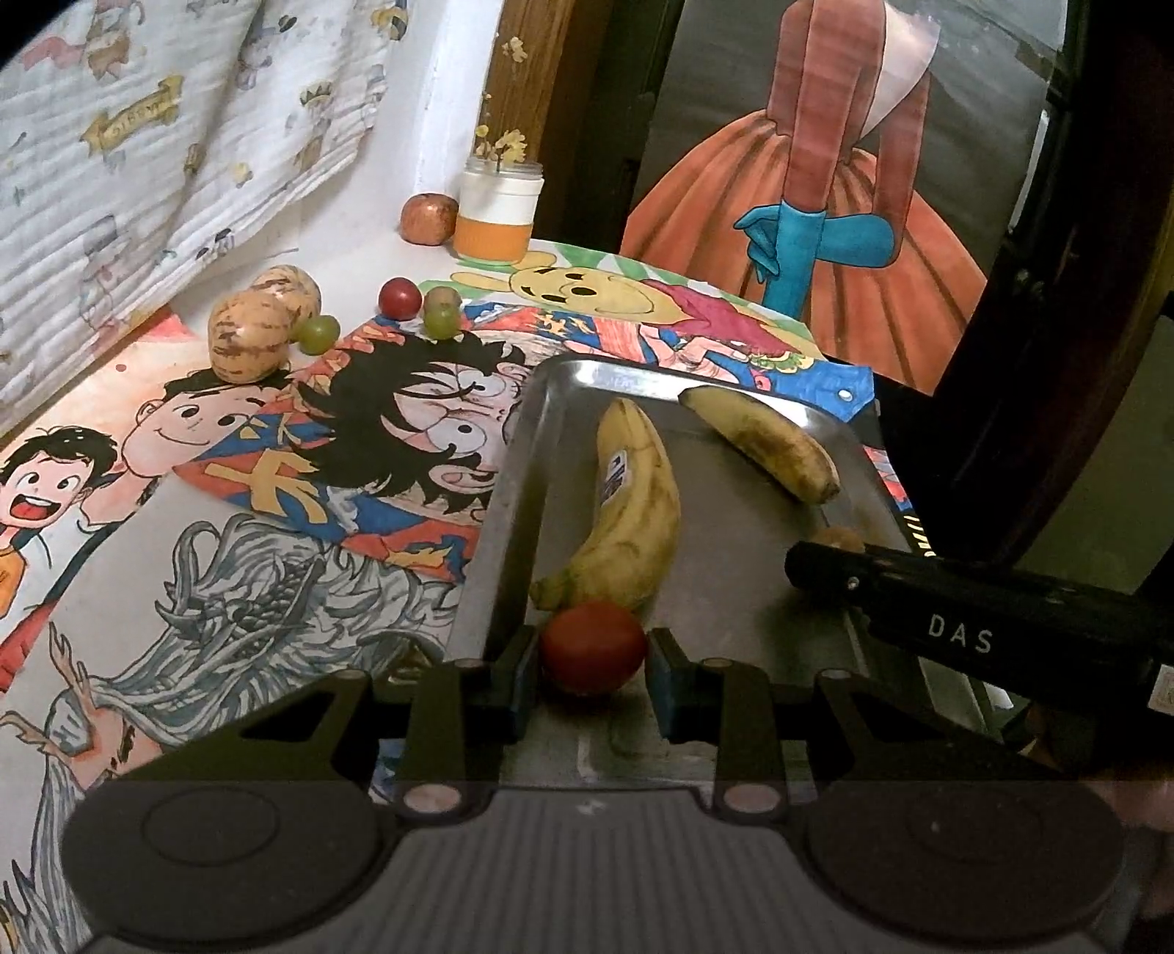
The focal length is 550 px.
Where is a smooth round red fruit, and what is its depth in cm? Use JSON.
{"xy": [593, 650], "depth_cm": 15.0}
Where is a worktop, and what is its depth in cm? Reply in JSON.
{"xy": [221, 573], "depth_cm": 16.0}
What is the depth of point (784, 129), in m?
0.63
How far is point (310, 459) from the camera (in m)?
0.23
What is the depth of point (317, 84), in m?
0.28
